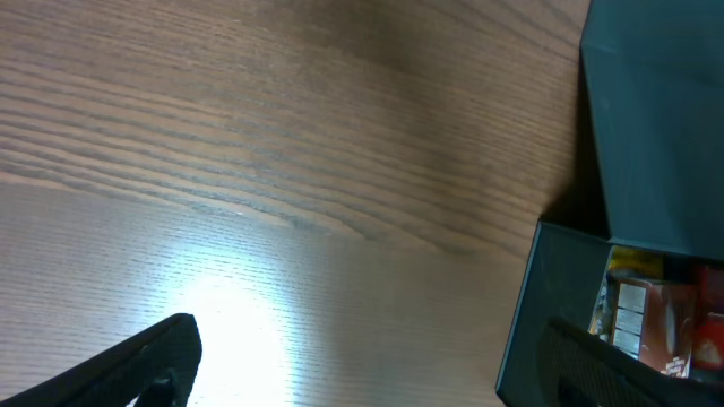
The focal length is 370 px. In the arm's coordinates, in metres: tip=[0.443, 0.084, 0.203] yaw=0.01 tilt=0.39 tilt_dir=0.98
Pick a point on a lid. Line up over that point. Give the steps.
Lid: pixel (652, 44)
Spot straight below the gripper: (304, 211)
Gap right in the picture ≈ 0.325 m
Gap up in the picture ≈ 0.153 m
Picture right, in the arm's axes = (cos(yaw), sin(yaw)) = (cos(0.01), sin(0.01)) = (1.000, 0.010)
Picture up, in the arm's axes = (-sin(yaw), cos(yaw)) = (-0.010, 1.000)
Move = gap right * picture right + gap up * picture up = 0.325 * (1.000, 0.010) + 0.153 * (-0.010, 1.000) = (0.323, 0.156) m
New position = tip + move = (0.443, 0.084) + (0.323, 0.156) = (0.766, 0.240) m
Distance to move = sqrt(0.323^2 + 0.156^2) = 0.359 m
Lined up before moving (within 0.02 m)? 0.359 >= 0.02, so no
